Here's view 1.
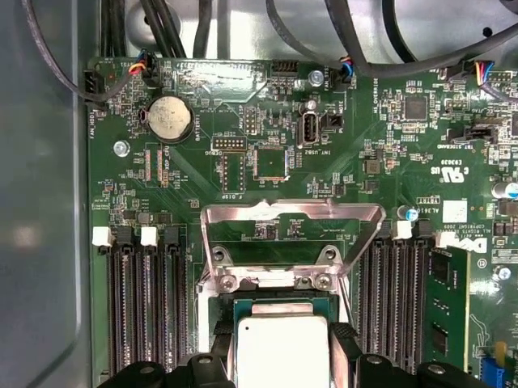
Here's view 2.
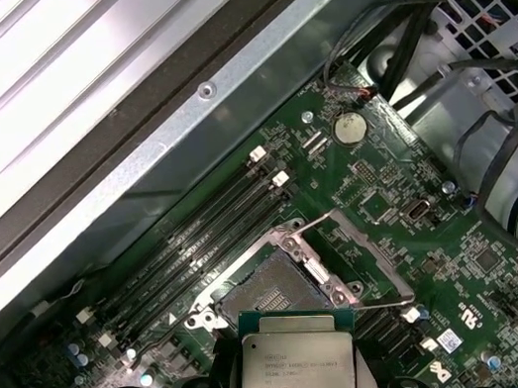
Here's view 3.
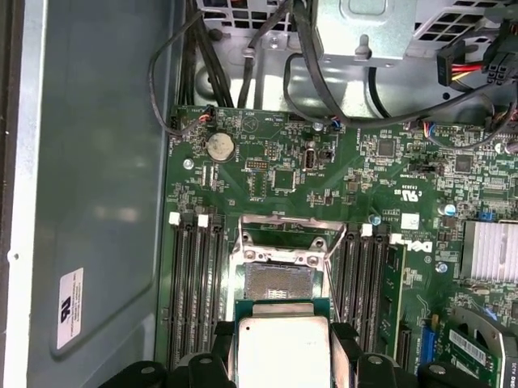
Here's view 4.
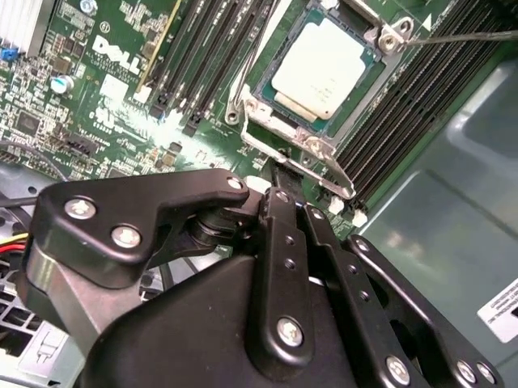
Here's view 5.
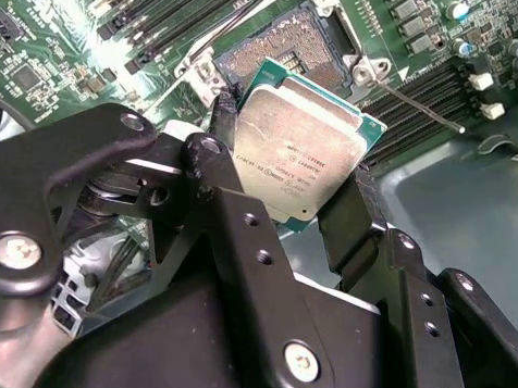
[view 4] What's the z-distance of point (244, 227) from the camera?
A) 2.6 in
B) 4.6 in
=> B) 4.6 in
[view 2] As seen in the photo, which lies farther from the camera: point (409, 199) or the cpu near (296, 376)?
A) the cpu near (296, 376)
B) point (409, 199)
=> B) point (409, 199)
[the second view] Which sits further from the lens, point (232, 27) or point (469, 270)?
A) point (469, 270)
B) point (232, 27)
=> A) point (469, 270)
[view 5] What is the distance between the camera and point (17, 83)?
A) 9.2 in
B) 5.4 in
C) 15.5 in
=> A) 9.2 in
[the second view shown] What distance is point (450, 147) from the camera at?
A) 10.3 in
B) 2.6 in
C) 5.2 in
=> A) 10.3 in
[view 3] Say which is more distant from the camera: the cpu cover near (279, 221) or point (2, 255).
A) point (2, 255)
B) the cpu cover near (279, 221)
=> B) the cpu cover near (279, 221)
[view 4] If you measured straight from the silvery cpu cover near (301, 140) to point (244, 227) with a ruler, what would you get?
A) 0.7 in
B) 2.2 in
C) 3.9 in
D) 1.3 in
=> C) 3.9 in
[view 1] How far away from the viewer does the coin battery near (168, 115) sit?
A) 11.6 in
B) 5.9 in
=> B) 5.9 in
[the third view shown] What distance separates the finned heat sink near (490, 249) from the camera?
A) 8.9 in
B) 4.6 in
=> A) 8.9 in
